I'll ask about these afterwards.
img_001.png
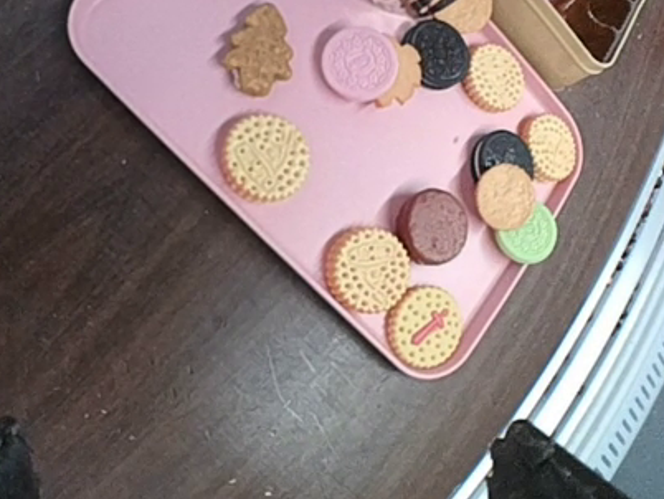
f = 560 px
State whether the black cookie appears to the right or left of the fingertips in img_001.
Right
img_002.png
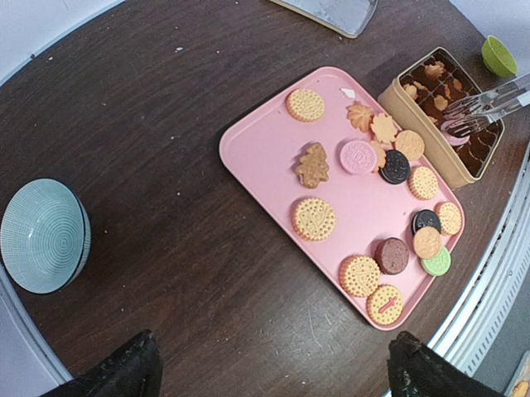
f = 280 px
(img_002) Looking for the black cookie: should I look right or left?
Right
